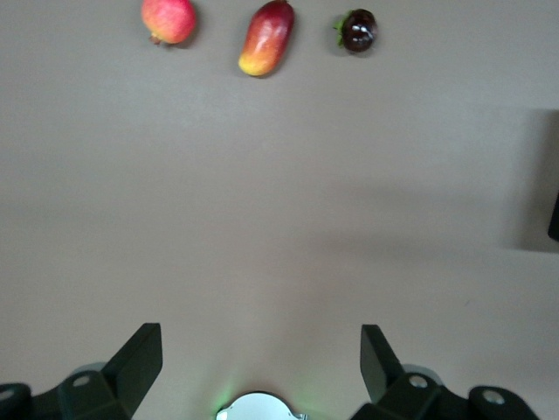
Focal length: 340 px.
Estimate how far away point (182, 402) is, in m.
0.743
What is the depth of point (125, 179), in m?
0.640
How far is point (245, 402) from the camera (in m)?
0.715
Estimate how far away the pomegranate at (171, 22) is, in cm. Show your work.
Physical size ≈ 8.1 cm
Endpoints: (143, 22), (196, 22)
Size in the image = 196 - 143 = 53 px
Distance from the camera = focal length · physical size / size in the image = 340 · 8.1 / 53 = 52.0 cm
